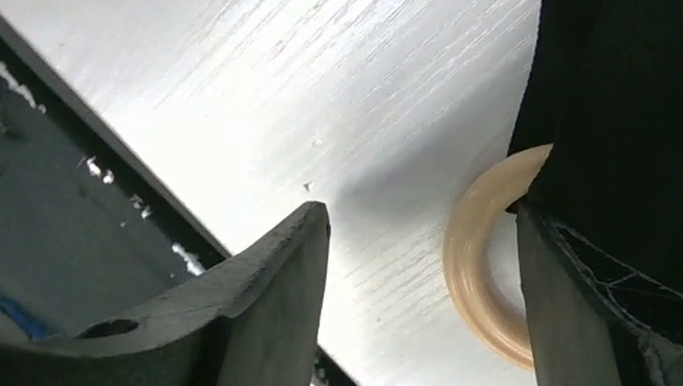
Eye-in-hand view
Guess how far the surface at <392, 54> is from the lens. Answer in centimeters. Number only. 14.4
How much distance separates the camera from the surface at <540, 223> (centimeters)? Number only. 12.0
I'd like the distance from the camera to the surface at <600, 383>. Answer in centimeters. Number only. 7.2
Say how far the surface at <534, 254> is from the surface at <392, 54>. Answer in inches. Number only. 2.3
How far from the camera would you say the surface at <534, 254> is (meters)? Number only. 0.117
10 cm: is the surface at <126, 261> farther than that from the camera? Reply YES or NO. YES
